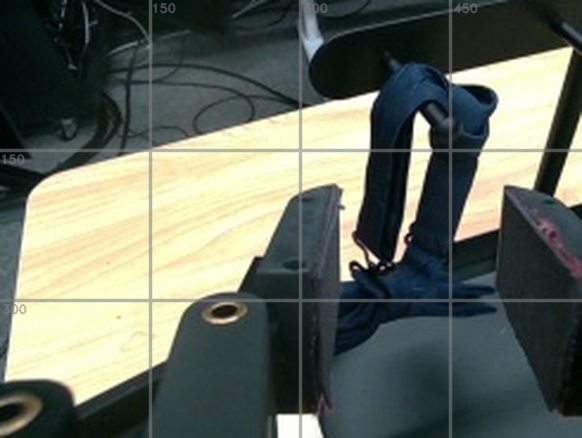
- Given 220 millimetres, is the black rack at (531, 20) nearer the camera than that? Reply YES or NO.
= YES
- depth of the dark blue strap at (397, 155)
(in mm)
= 152
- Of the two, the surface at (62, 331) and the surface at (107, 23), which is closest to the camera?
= surface at (62, 331)
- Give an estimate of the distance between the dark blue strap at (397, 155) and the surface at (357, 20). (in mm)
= 1697
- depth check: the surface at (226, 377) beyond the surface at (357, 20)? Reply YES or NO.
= NO
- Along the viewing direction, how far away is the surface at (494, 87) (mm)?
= 433
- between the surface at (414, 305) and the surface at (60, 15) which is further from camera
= surface at (60, 15)
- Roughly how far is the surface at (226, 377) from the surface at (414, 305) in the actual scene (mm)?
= 159
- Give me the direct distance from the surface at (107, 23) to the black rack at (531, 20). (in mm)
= 1759
